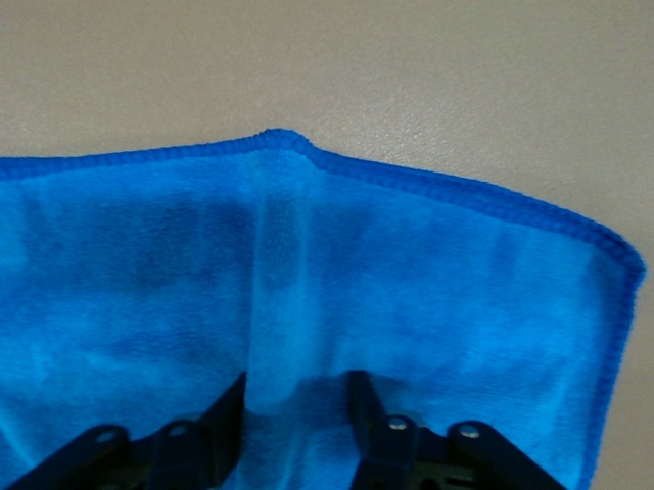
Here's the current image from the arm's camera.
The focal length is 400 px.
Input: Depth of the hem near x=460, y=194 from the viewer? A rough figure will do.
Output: 140mm
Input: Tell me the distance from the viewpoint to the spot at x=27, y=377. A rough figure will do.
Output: 142mm
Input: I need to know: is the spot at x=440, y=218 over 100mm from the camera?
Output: Yes
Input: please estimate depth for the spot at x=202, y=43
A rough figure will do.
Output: 134mm
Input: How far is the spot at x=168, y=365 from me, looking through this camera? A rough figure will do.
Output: 144mm
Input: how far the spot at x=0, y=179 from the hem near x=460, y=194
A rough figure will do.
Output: 159mm
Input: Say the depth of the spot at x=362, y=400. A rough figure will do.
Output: 131mm
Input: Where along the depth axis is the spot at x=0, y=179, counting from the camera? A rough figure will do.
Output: 134mm
